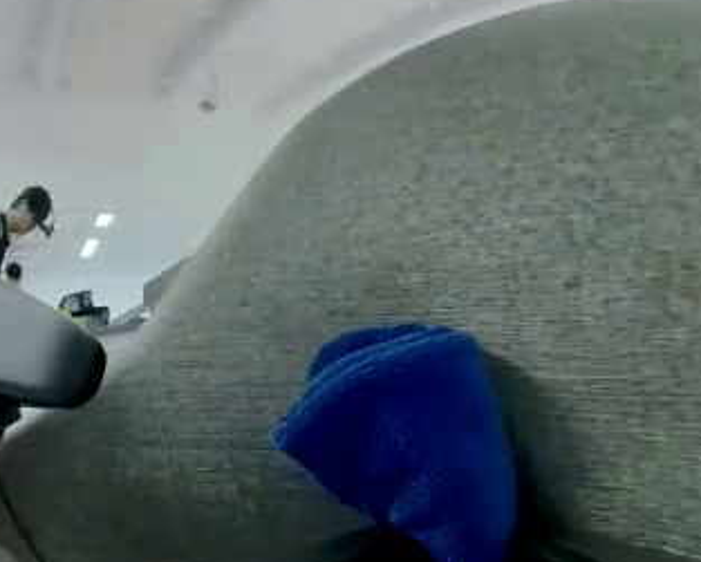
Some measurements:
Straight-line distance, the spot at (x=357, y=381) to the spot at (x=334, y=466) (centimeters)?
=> Around 2.8 cm
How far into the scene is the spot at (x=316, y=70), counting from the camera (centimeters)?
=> Around 410.1 cm
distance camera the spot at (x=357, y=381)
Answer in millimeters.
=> Around 89 mm
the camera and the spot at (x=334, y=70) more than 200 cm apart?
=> Yep
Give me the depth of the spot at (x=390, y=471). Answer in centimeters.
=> Around 8.1 cm
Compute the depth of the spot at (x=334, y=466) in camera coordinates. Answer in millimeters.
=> Around 92 mm
